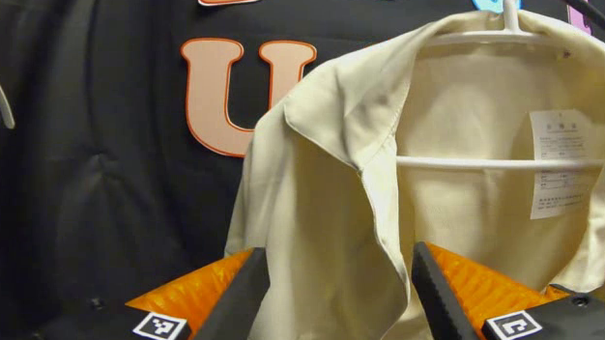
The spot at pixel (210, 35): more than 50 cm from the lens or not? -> Yes
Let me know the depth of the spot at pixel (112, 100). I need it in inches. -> 25.4 in
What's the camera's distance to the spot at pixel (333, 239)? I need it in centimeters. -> 21.6 cm
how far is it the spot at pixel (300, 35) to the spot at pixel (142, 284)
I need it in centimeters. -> 88.3 cm
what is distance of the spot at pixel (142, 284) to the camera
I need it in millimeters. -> 761 mm
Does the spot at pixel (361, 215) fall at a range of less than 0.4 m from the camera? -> Yes
